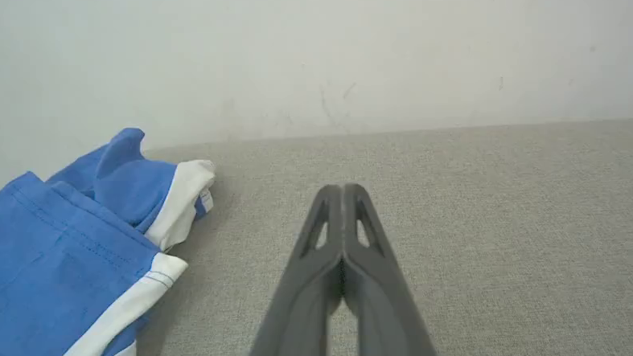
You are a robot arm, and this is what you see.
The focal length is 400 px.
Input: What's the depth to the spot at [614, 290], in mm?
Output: ~240 mm
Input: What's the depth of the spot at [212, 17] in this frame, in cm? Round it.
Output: ~52 cm
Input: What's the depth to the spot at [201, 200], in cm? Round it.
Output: ~35 cm
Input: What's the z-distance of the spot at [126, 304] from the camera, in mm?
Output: ~250 mm
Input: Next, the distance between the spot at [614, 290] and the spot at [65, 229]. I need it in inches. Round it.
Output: ~14 in
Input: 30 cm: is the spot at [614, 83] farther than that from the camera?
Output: yes
